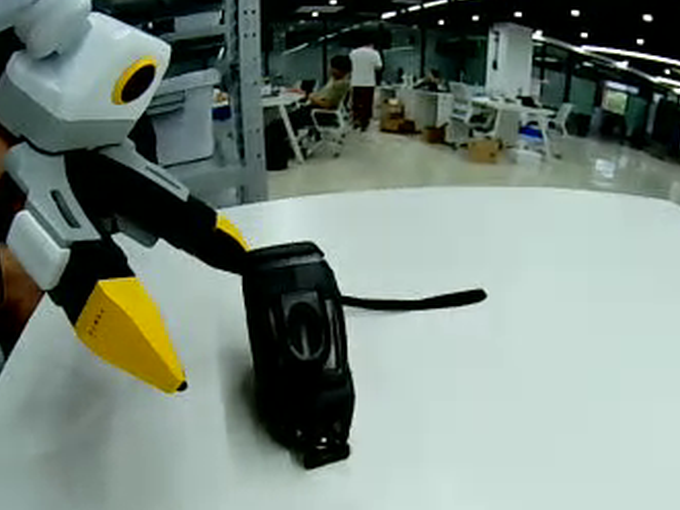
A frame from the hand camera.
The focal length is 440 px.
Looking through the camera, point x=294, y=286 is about 20 centimetres away.
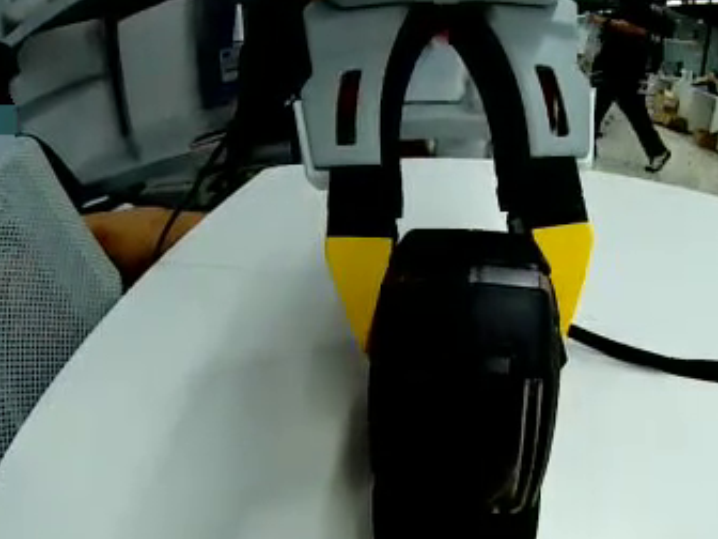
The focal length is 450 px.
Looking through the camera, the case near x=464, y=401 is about 9 centimetres away.
